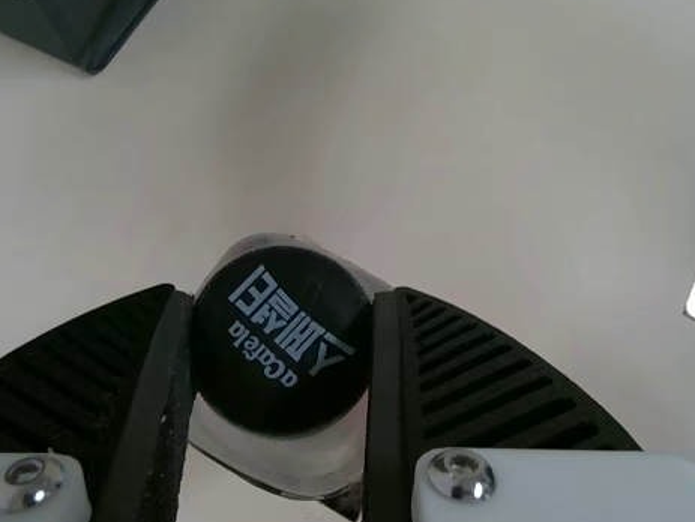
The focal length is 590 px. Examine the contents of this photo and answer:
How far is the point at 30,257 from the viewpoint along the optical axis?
0.36 metres

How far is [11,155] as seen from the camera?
15.14 inches

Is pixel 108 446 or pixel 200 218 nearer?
pixel 108 446

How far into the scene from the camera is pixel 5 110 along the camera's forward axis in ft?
1.29

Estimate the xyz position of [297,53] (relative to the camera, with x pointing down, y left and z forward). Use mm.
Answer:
(-149, 36, 416)

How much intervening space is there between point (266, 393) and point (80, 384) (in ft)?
0.12

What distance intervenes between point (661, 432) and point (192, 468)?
269 mm

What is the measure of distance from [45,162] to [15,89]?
6.6 cm

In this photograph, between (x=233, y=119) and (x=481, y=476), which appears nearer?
(x=481, y=476)

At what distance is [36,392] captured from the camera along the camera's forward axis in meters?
0.09

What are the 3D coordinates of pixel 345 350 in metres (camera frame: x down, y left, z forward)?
(0.018, 0.000, 0.118)

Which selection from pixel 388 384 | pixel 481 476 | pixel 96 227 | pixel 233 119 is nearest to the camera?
pixel 481 476

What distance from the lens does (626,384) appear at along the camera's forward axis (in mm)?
352

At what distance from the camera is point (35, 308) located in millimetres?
354

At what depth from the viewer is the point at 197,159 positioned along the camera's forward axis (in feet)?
1.27

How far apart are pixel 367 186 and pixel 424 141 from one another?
2.03 inches

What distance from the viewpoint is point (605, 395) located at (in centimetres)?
35.0

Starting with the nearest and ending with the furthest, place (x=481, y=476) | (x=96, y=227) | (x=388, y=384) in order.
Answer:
1. (x=481, y=476)
2. (x=388, y=384)
3. (x=96, y=227)

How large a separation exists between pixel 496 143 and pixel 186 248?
21.7 centimetres

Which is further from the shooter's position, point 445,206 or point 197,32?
point 197,32

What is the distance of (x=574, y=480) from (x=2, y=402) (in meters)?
0.08

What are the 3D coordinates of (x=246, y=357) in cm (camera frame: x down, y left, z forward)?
(1.9, 2.0, 11.6)

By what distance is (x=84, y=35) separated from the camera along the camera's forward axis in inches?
15.23
